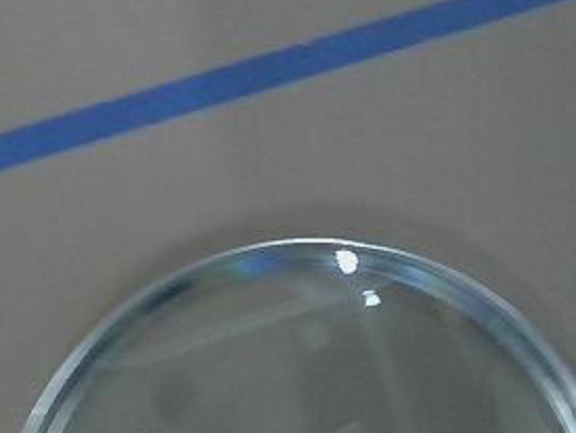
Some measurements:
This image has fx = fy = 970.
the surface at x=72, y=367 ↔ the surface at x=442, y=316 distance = 118mm
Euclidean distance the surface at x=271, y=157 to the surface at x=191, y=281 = 47mm
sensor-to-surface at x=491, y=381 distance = 324mm
